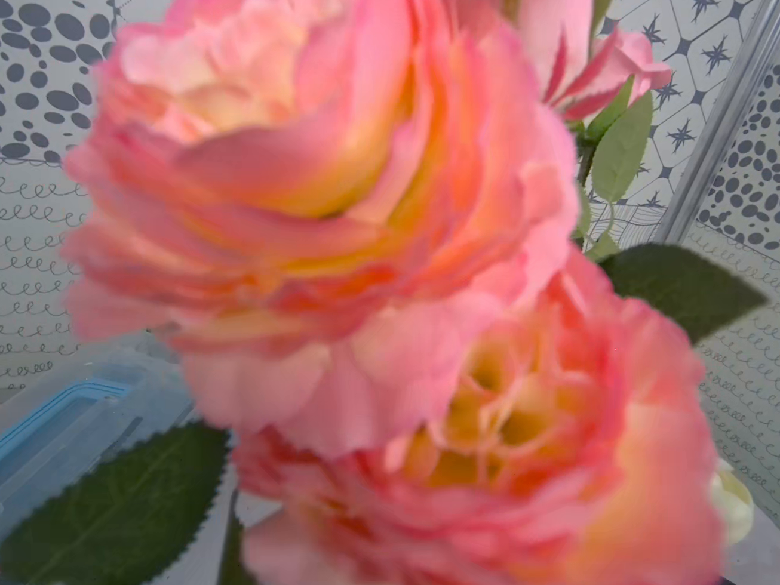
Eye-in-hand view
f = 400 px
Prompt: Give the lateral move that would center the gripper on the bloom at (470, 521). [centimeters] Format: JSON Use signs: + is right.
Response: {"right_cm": 0.9}

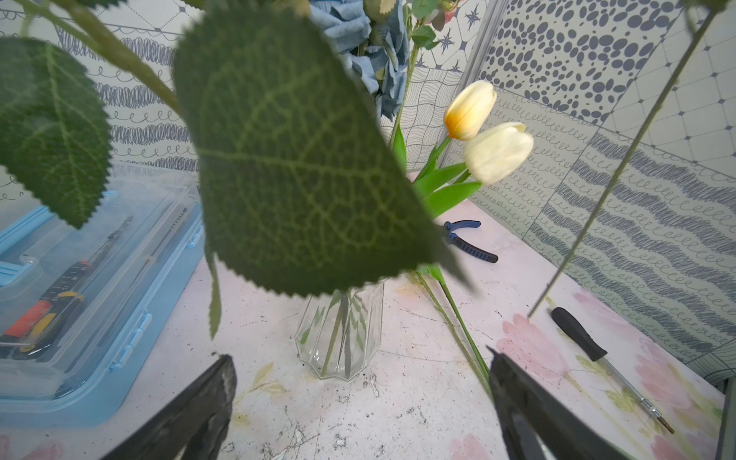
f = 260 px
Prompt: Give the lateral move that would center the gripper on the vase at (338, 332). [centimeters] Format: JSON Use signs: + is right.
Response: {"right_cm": -2.6}

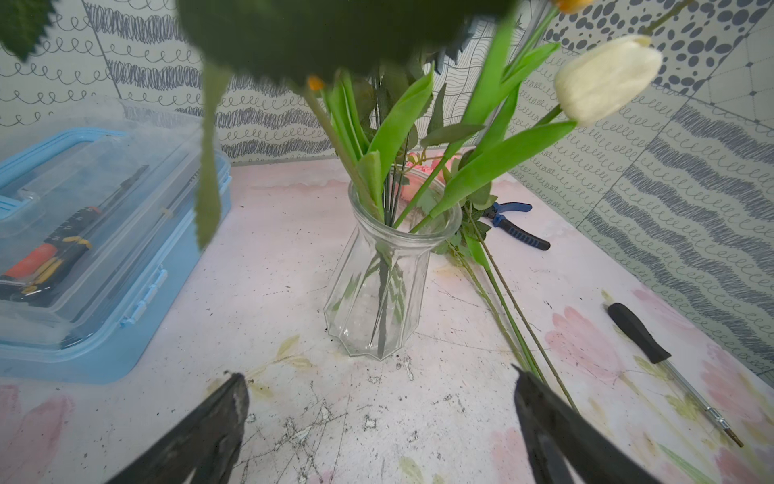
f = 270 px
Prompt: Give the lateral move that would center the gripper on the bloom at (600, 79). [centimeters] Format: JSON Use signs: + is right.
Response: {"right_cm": 11.4}

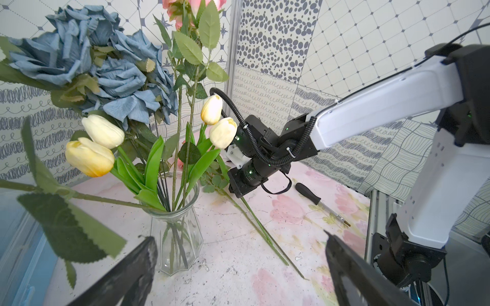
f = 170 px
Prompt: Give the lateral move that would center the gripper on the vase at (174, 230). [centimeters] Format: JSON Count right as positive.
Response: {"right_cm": -11.4}

